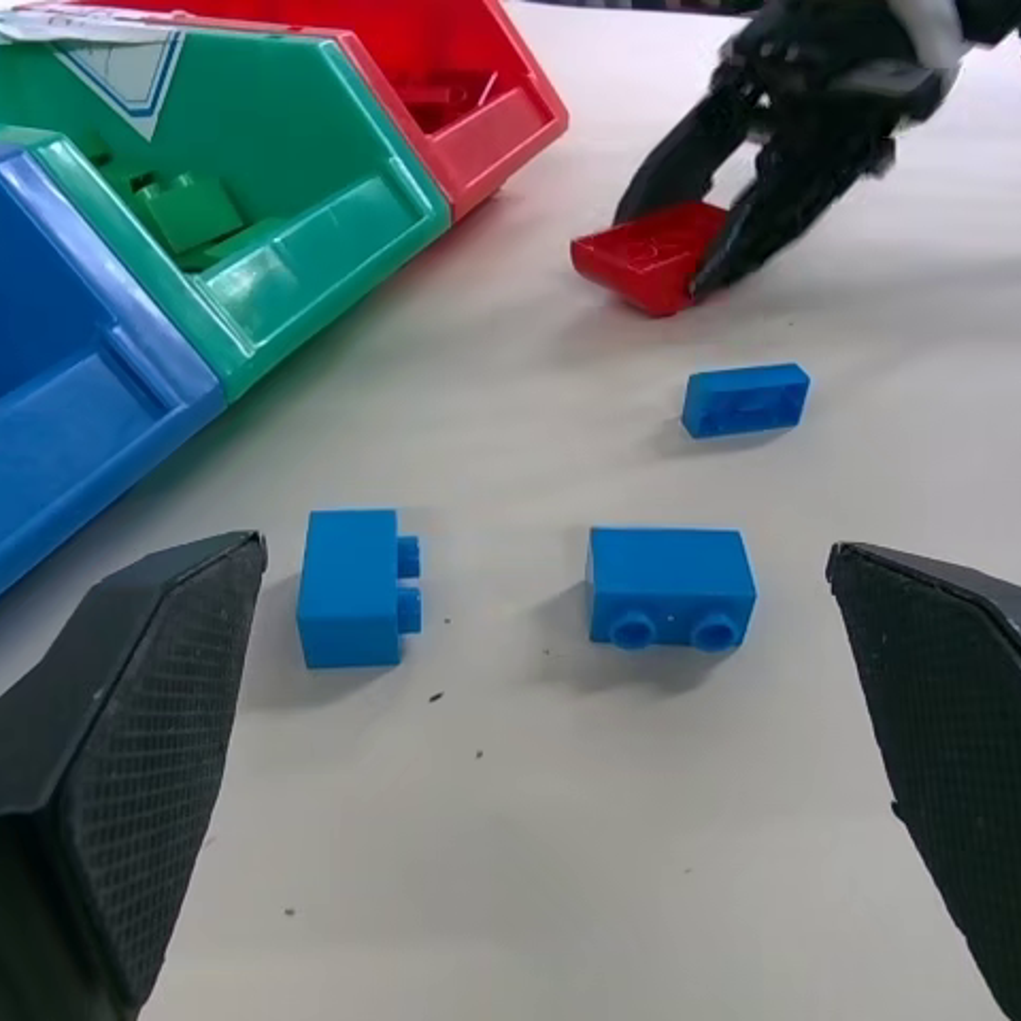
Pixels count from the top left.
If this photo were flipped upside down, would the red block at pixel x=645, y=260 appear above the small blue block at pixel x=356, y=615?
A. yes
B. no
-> B
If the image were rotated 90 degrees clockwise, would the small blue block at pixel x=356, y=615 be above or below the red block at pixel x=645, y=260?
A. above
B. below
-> A
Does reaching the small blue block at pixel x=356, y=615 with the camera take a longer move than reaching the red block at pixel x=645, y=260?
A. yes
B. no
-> B
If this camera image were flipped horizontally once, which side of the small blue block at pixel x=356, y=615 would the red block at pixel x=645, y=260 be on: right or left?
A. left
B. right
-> A
